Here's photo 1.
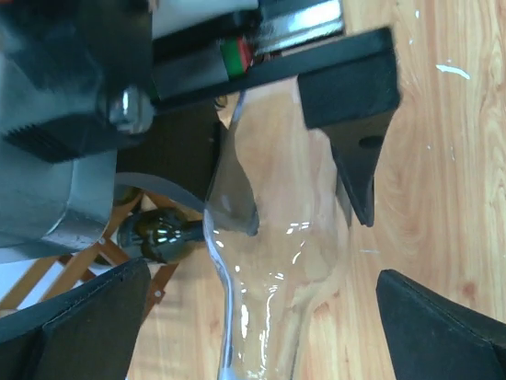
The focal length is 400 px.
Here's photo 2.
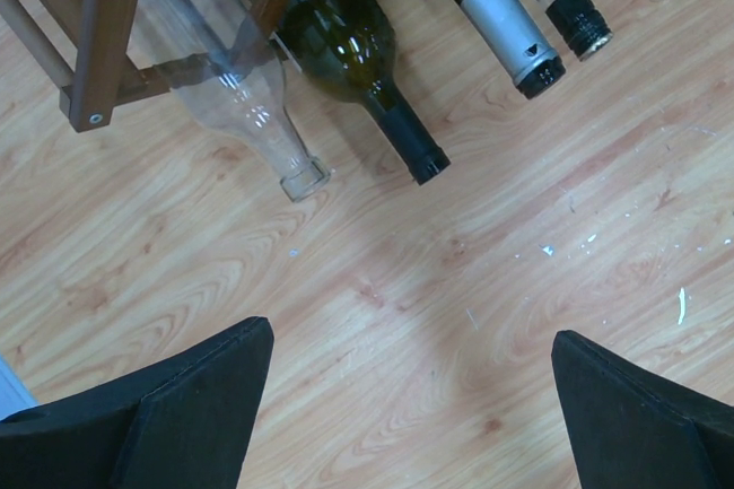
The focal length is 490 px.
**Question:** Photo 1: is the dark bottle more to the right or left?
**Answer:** left

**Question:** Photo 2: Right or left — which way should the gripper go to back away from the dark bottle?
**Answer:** left

